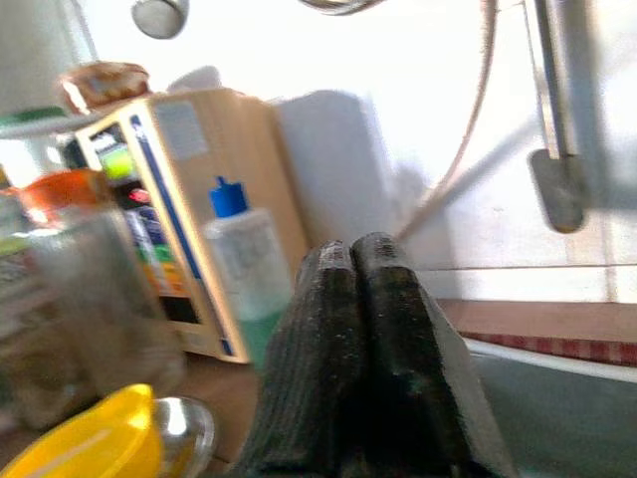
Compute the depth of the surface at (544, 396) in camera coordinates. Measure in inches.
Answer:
12.8 inches.
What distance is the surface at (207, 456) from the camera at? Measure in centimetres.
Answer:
28.5 centimetres.
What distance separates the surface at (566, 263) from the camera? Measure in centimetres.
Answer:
36.4 centimetres.
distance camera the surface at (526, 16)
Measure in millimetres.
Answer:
301 millimetres.
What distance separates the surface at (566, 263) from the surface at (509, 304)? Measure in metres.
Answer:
0.067 metres.
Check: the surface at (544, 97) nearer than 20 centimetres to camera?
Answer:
No.
